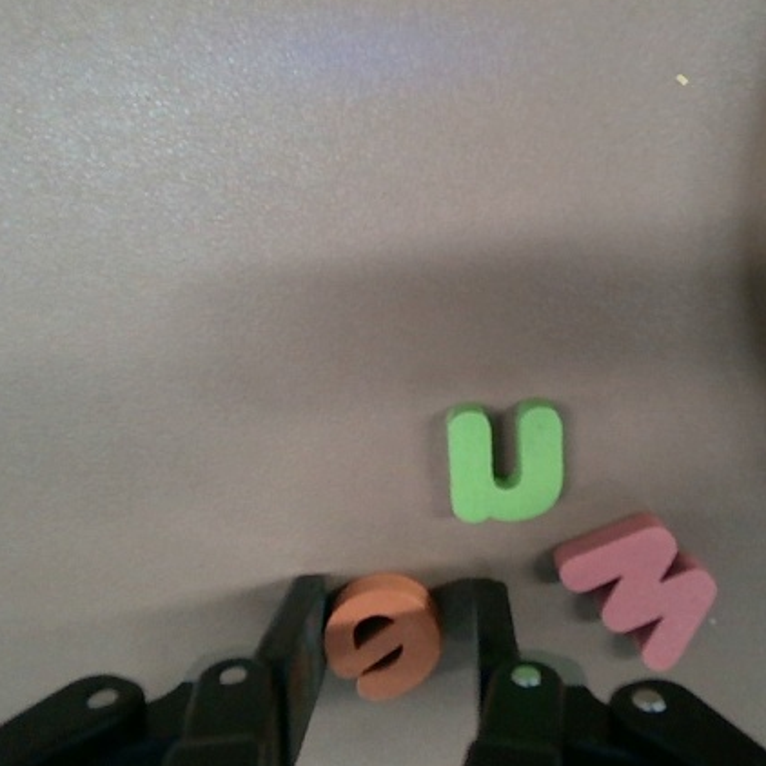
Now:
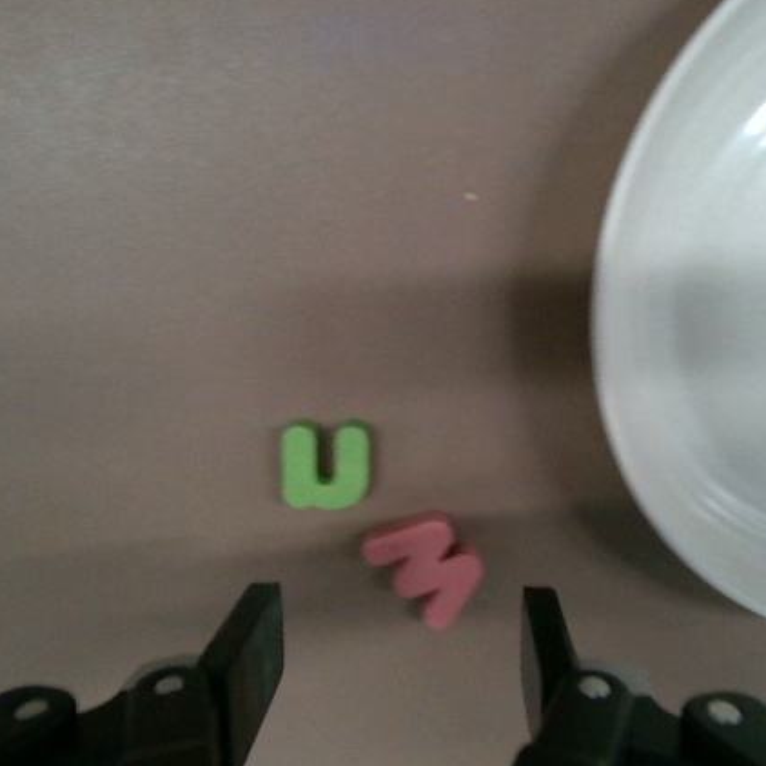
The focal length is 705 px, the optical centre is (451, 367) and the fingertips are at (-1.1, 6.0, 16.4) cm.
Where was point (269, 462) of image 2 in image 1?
[429, 462]
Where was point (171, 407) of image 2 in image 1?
[294, 398]
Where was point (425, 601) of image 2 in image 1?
[644, 634]
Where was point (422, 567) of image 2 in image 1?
[637, 589]
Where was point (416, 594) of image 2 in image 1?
[632, 625]
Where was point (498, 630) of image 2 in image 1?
[739, 667]
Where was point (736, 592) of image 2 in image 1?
out of view
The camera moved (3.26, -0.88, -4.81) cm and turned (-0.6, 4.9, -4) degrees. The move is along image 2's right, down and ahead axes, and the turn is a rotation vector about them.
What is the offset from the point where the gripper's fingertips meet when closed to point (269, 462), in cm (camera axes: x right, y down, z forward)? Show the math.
Match in image 1: (429, 462)
Lens distortion: small
Corrected for the turn = (429, 462) rotated by (0.6, -4.9, 4) degrees = (362, 451)
Parallax in x = 362 − 269 = 93 px
Pixels from centre = 362 − 451 = -89 px
Depth = (focal length × move right − pixels from centre × move ahead) ÷ parallax = (705 × 3.26 − (-89) × (-4.81)) ÷ 93 = (2298.3 − 428.09) ÷ 93 = 1870.21 ÷ 93 = 20.1 cm
Right of the camera = (x − centre x) × depth ÷ focal length = (269 − 451) × 20.1 ÷ 705 = -5.2 cm
Down from the camera = (y − centre y) × depth ÷ focal length = (462 − 367) × 20.1 ÷ 705 = 2.7 cm
Offset = (right, down, depth) − fingertips = (-5.2, 2.7, 20.1) − (-1.1, 6.0, 16.4) = (-4.1, -3.3, 3.7) cm
Between the fingers? no
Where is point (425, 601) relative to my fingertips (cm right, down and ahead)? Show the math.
Match in image 1: (644, 634)
Lens distortion: small
Corrected for the turn = (644, 634) rotated by (0.6, -4.9, 4) degrees = (562, 631)
Parallax in x = 562 − 425 = 137 px
Pixels from centre = 562 − 451 = 111 px
Depth = (focal length × move right − pixels from centre × move ahead) ÷ parallax = (705 × 3.26 − 111 × (-4.81)) ÷ 137 = (2298.3 − (-533.91)) ÷ 137 = 2832.21 ÷ 137 = 20.7 cm
Right of the camera = (x − centre x) × depth ÷ focal length = (425 − 451) × 20.7 ÷ 705 = -0.8 cm
Down from the camera = (y − centre y) × depth ÷ focal length = (601 − 367) × 20.7 ÷ 705 = 6.9 cm
Offset = (right, down, depth) − fingertips = (-0.8, 6.9, 20.7) − (-1.1, 6.0, 16.4) = (0.3, 0.9, 4.3) cm
Between the fingers? no
